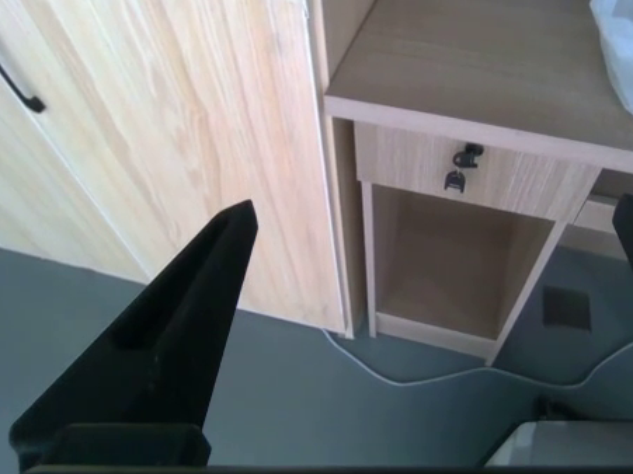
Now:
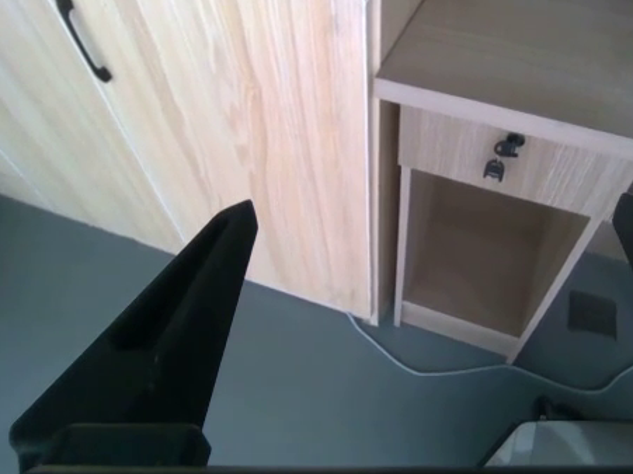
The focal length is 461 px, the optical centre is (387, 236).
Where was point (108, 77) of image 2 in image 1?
[41, 108]
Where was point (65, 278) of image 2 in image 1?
[20, 316]
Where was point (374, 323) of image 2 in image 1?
[349, 336]
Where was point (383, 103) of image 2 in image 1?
[336, 120]
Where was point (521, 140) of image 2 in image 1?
[480, 150]
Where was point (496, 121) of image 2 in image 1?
[453, 132]
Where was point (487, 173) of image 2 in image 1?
[448, 184]
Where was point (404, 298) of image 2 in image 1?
[378, 309]
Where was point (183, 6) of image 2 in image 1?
[113, 31]
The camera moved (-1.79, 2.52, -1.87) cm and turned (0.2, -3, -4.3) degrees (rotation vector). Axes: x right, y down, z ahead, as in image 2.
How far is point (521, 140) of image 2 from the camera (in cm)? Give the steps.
Match in image 1: (480, 150)
Lens distortion: small
Without the rotation = (480, 150) rotated by (-0.2, 3, 4.3) degrees = (512, 159)
Parallax in y = 159 - 140 = 19 px
Pixels from centre = 159 - 236 = -77 px
Depth = (focal length · move down - pixels from centre · move ahead) / parallax = (461 · 2.52 - (-77) · (-1.87)) / 19 = (1161.72 - 143.99) / 19 = 1017.73 / 19 = 53.6 cm
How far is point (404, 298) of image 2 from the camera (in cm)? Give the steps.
Match in image 1: (378, 309)
Lens distortion: small
Without the rotation = (378, 309) rotated by (-0.2, 3, 4.3) degrees = (397, 311)
Parallax in y = 311 - 298 = 13 px
Pixels from centre = 311 - 236 = 75 px
Depth = (focal length · move down - pixels from centre · move ahead) / parallax = (461 · 2.52 - 75 · (-1.87)) / 13 = (1161.72 - (-140.25)) / 13 = 1301.97 / 13 = 100.2 cm
